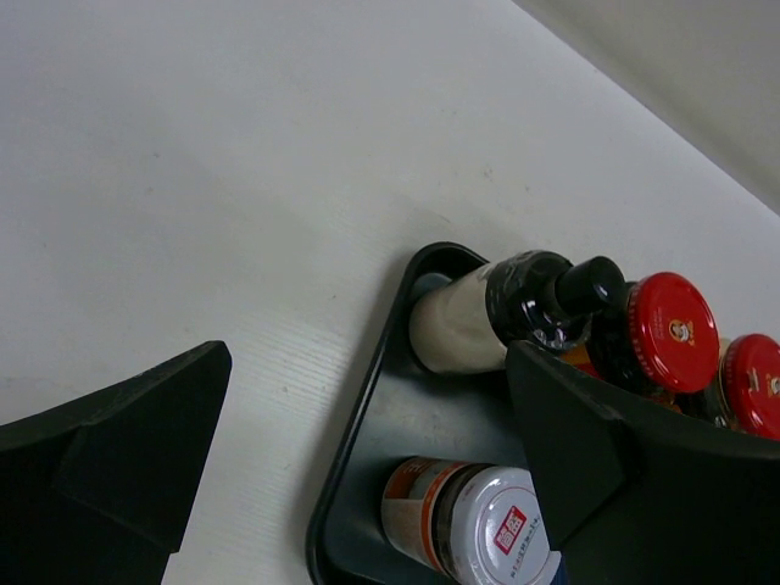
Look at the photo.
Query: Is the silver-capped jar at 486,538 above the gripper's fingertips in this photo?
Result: nope
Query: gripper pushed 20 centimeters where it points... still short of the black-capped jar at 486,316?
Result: nope
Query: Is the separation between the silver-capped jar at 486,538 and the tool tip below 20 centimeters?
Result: yep
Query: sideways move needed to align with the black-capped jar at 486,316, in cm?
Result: right by 6.2
